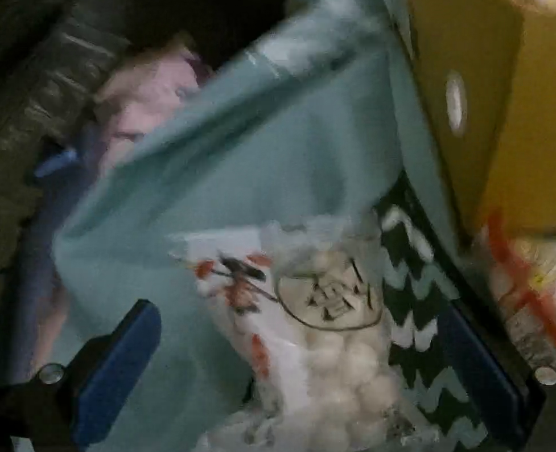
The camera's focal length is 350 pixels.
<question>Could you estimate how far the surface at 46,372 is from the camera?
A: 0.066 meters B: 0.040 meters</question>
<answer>A</answer>
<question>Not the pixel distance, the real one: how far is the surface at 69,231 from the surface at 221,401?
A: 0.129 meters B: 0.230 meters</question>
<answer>A</answer>
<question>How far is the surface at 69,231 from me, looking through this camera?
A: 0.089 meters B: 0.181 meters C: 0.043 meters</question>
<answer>B</answer>
